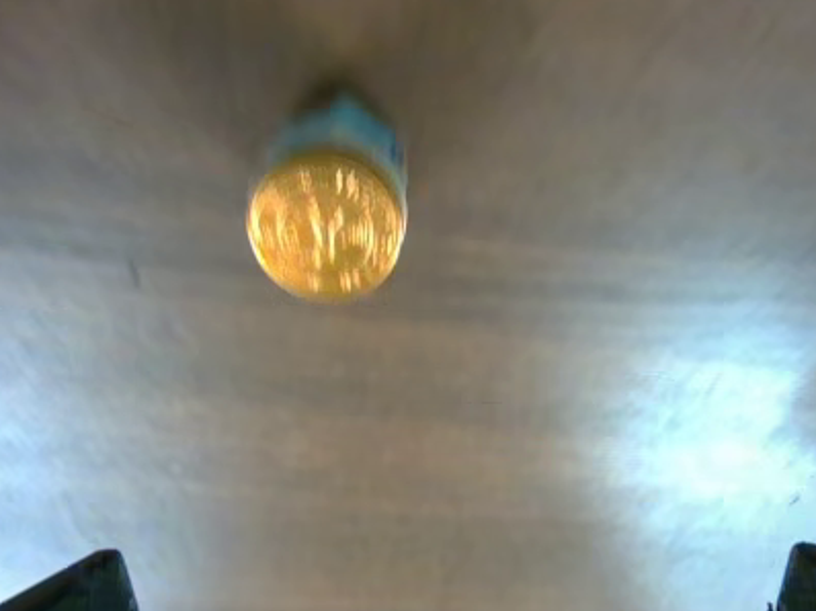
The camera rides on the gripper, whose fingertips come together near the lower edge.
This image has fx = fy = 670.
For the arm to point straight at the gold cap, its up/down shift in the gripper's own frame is 1 in up.
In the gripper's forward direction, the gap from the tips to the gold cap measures 4 in.
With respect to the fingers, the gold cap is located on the left.
